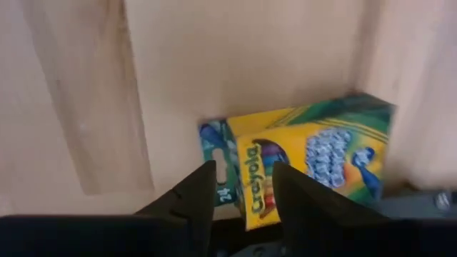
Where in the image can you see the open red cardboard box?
no open red cardboard box in view
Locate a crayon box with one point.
303,164
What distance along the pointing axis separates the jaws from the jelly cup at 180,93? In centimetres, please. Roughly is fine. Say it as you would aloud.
not in frame
